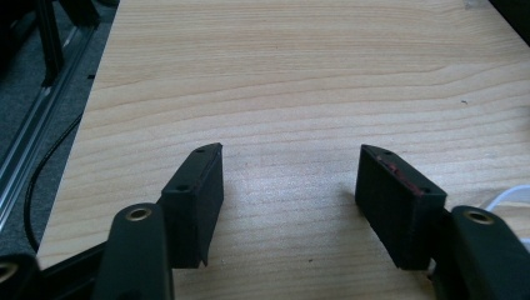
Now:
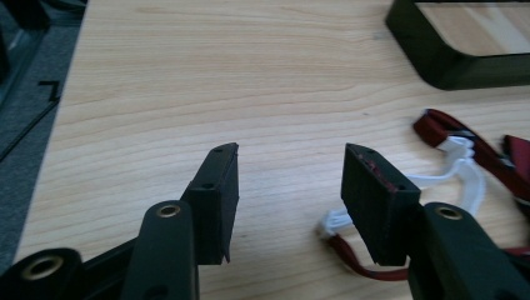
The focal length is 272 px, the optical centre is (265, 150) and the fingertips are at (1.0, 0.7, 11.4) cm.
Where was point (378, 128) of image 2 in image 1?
[483, 120]
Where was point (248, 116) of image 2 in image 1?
[310, 103]
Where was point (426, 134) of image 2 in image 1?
out of view
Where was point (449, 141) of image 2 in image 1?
out of view
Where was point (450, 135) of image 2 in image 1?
out of view
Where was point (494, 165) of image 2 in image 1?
out of view
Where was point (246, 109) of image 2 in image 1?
[308, 94]
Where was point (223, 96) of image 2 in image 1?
[278, 79]
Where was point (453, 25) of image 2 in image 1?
out of view
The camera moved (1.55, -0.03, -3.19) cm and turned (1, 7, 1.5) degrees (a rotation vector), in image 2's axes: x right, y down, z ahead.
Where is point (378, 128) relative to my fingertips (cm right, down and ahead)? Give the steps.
Match in image 1: (483, 120)
Lens distortion: small
Without the rotation = (483, 120) rotated by (-1, -7, -1.5) degrees = (432, 122)
Shift in x = 432 - 378 = 54 px
Pixels from centre = 432 - 265 = 167 px
Depth = (focal length × move right - pixels from centre × move ahead) / shift = (272 × 1.55 - 167 × (-3.19)) / 54 = (421.6 - (-532.73)) / 54 = 954.33 / 54 = 17.7 cm
Right of the camera = (x - centre x) × depth / focal length = (378 - 265) × 17.7 / 272 = 7.4 cm
Down from the camera = (y - centre y) × depth / focal length = (128 - 150) × 17.7 / 272 = -1.4 cm
Offset = (right, down, depth) - fingertips = (7.4, -1.4, 17.7) - (1.0, 0.7, 11.4) = (6.4, -2.1, 6.3) cm
Would closing now pinch that exact spot? no
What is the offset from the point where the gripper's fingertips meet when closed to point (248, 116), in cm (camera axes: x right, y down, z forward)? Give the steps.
Match in image 1: (310, 103)
Lens distortion: small
Without the rotation = (310, 103) rotated by (-1, -7, -1.5) degrees = (275, 108)
Shift in x = 275 - 248 = 27 px
Pixels from centre = 275 - 265 = 10 px
Depth = (focal length × move right - pixels from centre × move ahead) / shift = (272 × 1.55 - 10 × (-3.19)) / 27 = (421.6 - (-31.9)) / 27 = 453.5 / 27 = 16.8 cm
Right of the camera = (x - centre x) × depth / focal length = (248 - 265) × 16.8 / 272 = -1.1 cm
Down from the camera = (y - centre y) × depth / focal length = (116 - 150) × 16.8 / 272 = -2.1 cm
Offset = (right, down, depth) - fingertips = (-1.1, -2.1, 16.8) - (1.0, 0.7, 11.4) = (-2.1, -2.8, 5.4) cm
Would closing now pinch that exact spot? no
